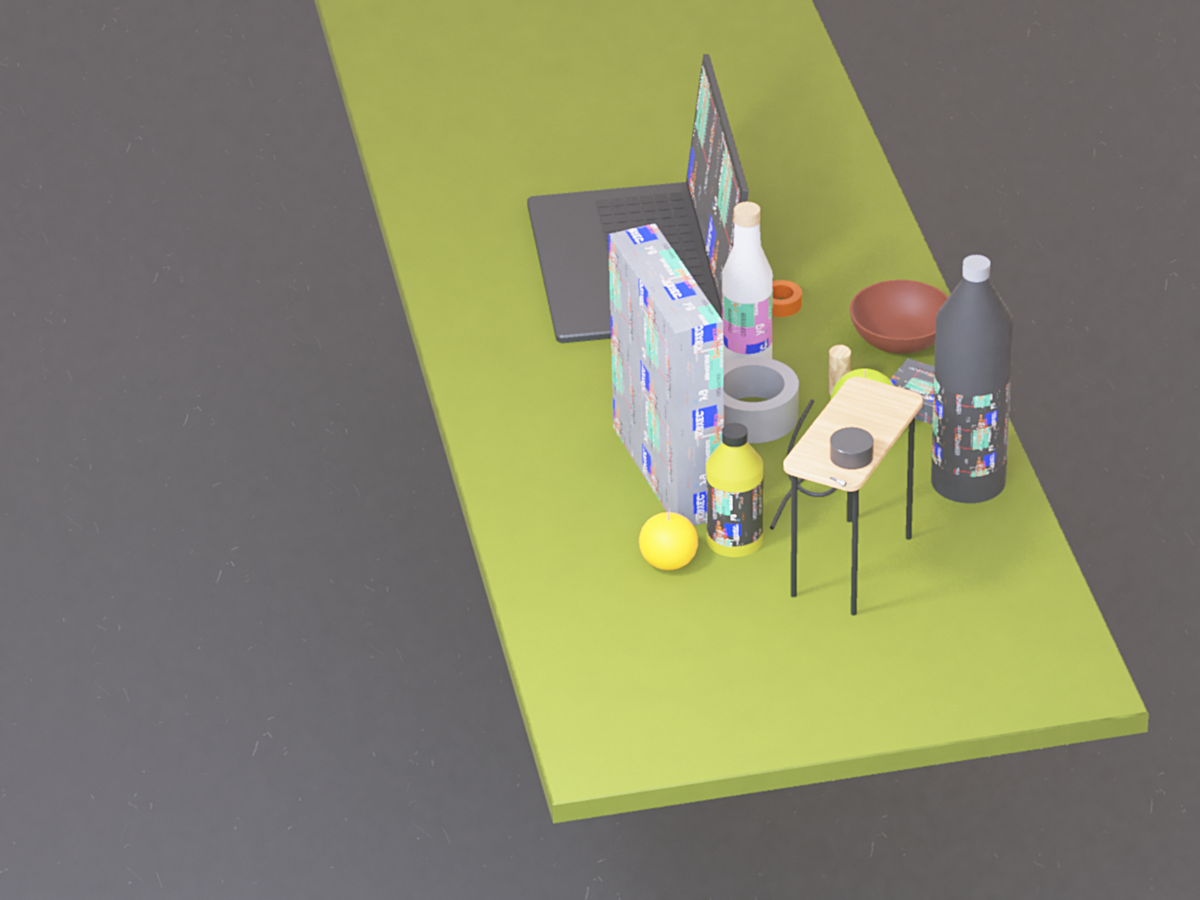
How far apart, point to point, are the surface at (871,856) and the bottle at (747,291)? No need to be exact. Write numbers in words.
Ninety-two centimetres.
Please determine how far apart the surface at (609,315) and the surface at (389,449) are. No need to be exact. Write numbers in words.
One hundred fourteen centimetres.
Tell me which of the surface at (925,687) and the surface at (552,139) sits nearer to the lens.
The surface at (925,687).
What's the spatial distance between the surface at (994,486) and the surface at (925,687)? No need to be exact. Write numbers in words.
Thirty-five centimetres.
